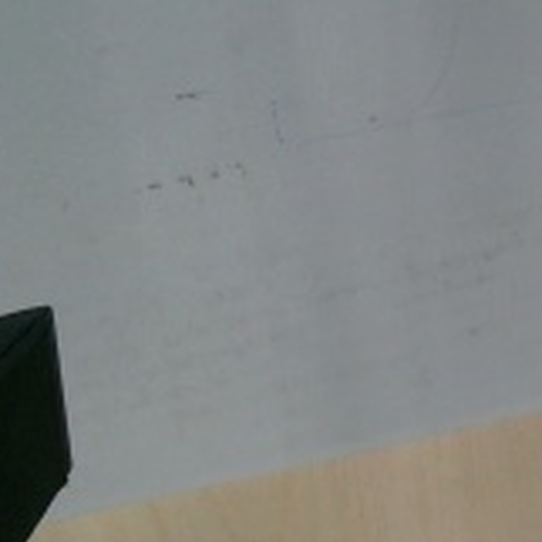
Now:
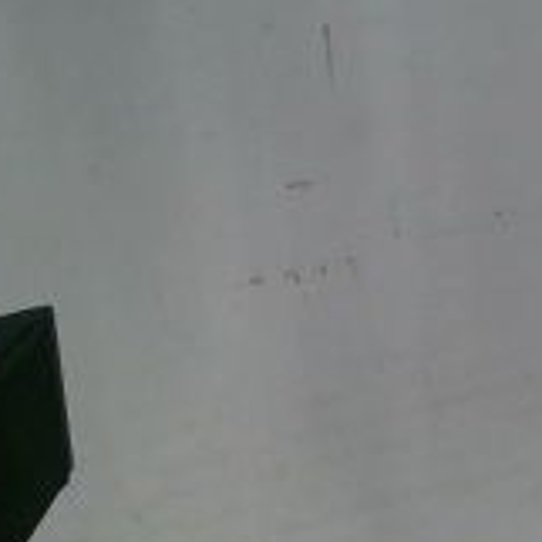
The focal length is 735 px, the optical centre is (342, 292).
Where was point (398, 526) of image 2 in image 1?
[299, 409]
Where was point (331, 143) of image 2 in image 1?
[215, 55]
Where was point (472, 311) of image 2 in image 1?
[355, 209]
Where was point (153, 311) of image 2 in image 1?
[60, 216]
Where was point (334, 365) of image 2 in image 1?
[231, 262]
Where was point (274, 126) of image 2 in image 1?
[161, 40]
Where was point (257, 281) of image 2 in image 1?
[155, 185]
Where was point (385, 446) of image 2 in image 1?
[282, 335]
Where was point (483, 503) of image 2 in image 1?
[375, 386]
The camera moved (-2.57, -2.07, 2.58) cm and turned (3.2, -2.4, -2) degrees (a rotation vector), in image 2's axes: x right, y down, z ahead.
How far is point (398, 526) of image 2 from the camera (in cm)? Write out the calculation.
Same point in image 1: (299, 409)
Lens distortion: small
Without the rotation = (299, 409) rotated by (-3.2, 2.4, 2) degrees = (325, 450)
Parallax in y = 450 - 526 = -76 px
Pixels from centre = 450 - 292 = 158 px
Depth = (focal length × move down - pixels from centre × move ahead) / parallax = (735 × (-2.07) - 158 × 2.58) / (-76) = (-1521.45 - 407.64) / (-76) = -1929.09 / (-76) = 25.4 cm
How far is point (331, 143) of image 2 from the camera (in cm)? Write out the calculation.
Same point in image 1: (215, 55)
Lens distortion: small
Without the rotation = (215, 55) rotated by (-3.2, 2.4, 2) degrees = (256, 97)
Parallax in x = 256 - 331 = -75 px
Pixels from centre = 256 - 342 = -86 px
Depth = (focal length × move right - pixels from centre × move ahead) / parallax = (735 × (-2.57) - (-86) × 2.58) / (-75) = (-1888.95 - (-221.88)) / (-75) = -1667.07 / (-75) = 22.2 cm
